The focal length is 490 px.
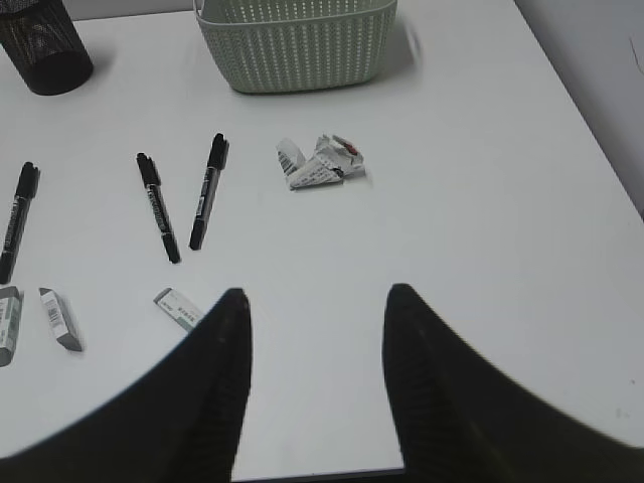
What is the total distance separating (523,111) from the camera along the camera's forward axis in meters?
0.49

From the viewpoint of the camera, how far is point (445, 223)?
0.41 metres

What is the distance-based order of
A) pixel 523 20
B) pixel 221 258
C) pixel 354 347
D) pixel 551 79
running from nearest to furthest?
pixel 354 347 → pixel 221 258 → pixel 551 79 → pixel 523 20

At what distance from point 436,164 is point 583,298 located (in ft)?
0.54

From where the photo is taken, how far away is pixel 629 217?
0.40 m

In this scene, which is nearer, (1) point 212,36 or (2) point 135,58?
(1) point 212,36

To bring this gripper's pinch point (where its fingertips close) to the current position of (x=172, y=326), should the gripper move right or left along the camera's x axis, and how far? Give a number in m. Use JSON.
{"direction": "left", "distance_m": 0.113}

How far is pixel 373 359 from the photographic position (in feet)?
1.13

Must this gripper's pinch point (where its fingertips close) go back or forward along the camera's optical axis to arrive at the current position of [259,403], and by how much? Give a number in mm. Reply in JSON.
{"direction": "forward", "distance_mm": 211}

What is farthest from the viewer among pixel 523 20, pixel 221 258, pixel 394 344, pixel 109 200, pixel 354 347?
pixel 523 20

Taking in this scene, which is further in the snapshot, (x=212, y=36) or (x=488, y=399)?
(x=212, y=36)

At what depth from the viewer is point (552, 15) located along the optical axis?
1.853 ft

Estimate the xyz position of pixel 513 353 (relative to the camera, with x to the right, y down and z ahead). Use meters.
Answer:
(0.129, 0.089, 0.339)

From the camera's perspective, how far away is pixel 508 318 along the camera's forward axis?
0.35 m

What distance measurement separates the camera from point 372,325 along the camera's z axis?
359mm

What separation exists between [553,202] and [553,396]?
166mm

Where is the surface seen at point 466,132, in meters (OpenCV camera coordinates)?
(0.137, -0.088, 0.477)

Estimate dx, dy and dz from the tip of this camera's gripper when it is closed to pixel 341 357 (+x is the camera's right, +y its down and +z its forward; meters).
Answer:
(0.013, 0.069, 0.225)

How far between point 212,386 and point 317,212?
0.35 metres

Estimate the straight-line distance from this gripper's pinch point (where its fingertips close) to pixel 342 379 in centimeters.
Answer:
23.1

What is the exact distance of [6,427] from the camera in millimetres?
335

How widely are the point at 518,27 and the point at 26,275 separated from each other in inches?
22.33

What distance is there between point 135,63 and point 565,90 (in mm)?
479

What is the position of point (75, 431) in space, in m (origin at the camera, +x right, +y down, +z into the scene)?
(-0.033, 0.028, 0.066)

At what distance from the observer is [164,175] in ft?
1.54

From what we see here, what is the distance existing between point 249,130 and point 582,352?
0.35 meters
